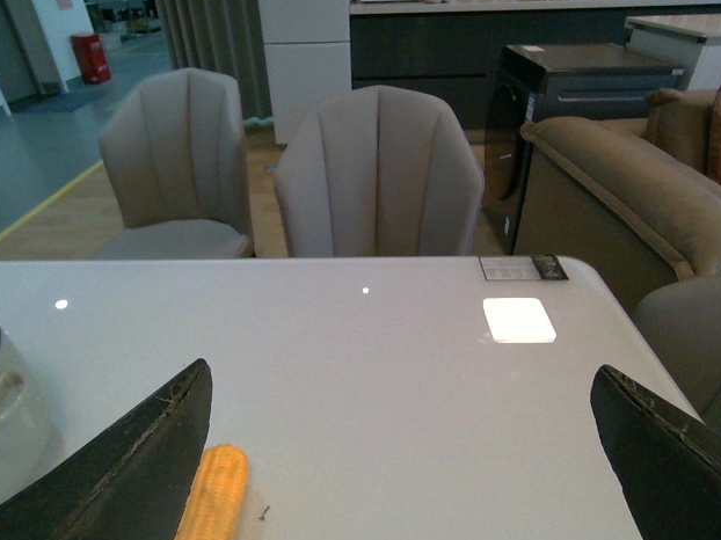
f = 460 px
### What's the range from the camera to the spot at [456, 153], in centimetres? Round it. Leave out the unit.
99

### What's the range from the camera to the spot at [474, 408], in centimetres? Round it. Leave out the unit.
53

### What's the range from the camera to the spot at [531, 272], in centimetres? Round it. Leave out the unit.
77

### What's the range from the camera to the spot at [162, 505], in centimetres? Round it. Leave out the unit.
8

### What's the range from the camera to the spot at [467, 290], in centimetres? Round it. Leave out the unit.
73

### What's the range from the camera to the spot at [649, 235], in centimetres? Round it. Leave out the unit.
107

